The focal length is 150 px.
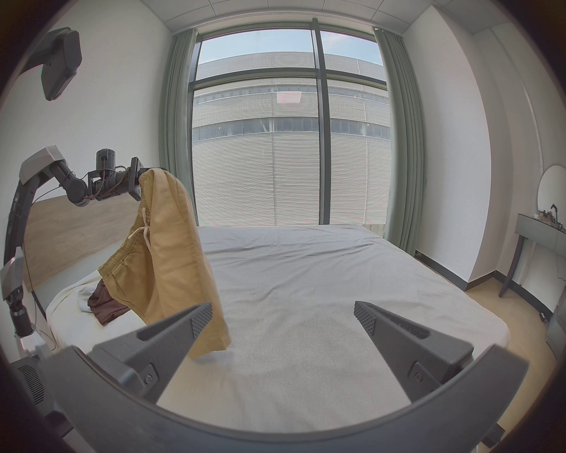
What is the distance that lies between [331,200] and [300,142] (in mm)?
681

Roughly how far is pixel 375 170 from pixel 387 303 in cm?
143.9

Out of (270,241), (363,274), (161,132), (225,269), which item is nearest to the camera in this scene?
(363,274)

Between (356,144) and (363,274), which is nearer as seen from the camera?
(363,274)

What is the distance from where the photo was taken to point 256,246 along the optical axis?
39.06 inches

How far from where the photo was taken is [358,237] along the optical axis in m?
1.109

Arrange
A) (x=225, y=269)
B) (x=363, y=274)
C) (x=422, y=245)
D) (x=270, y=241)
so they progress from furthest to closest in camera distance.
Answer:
(x=422, y=245) > (x=270, y=241) > (x=225, y=269) > (x=363, y=274)

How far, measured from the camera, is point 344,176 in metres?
1.434

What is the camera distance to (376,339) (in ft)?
0.210

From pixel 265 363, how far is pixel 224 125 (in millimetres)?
1866

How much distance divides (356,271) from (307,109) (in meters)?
1.595

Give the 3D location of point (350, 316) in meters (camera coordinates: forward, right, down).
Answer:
(0.403, 0.207, 0.273)

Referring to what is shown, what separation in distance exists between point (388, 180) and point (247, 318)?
1797 mm

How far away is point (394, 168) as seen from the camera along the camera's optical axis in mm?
1264

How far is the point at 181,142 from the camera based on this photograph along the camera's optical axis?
4.029ft

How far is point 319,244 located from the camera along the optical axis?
0.992 m

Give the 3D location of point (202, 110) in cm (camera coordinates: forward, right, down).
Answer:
(132.9, -89.1, -129.3)

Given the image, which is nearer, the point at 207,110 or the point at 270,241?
the point at 270,241

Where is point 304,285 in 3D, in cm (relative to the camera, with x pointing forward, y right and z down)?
(58.1, 8.5, 23.3)

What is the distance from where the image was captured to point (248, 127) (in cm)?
139.8

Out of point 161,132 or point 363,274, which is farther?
point 161,132

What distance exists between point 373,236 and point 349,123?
1147 millimetres

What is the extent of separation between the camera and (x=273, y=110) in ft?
4.440
